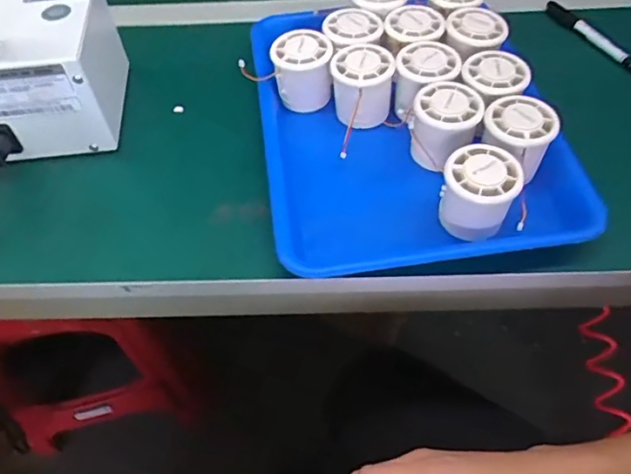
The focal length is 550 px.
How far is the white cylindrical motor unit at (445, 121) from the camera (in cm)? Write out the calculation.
Edges: (440, 81), (440, 172)
True size ≈ 7.8 cm
Size in pixels = 172 - 81 = 91 px
Depth = focal length × true size / size in pixels = 550 × 7.8 / 91 = 47.1 cm
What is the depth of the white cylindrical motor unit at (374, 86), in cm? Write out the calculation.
Edges: (362, 44), (362, 129)
True size ≈ 7.9 cm
Size in pixels = 129 - 44 = 85 px
Depth = focal length × true size / size in pixels = 550 × 7.9 / 85 = 51.1 cm
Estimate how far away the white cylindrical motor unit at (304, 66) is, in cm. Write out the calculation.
Edges: (301, 29), (301, 113)
True size ≈ 8.1 cm
Size in pixels = 113 - 29 = 84 px
Depth = focal length × true size / size in pixels = 550 × 8.1 / 84 = 53.0 cm
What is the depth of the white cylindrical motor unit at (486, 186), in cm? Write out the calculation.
Edges: (480, 143), (480, 240)
True size ≈ 7.5 cm
Size in pixels = 240 - 143 = 97 px
Depth = focal length × true size / size in pixels = 550 × 7.5 / 97 = 42.5 cm
